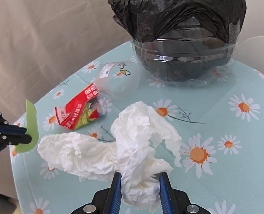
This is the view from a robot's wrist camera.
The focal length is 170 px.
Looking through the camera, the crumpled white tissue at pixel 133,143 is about 11.1 centimeters away.
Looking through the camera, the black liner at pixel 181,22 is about 20.4 centimeters away.
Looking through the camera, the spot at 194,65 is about 27.3 centimeters away.
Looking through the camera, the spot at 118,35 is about 77.3 centimeters away.
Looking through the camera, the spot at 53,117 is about 38.1 centimeters away.
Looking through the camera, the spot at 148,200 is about 10.0 centimeters away.
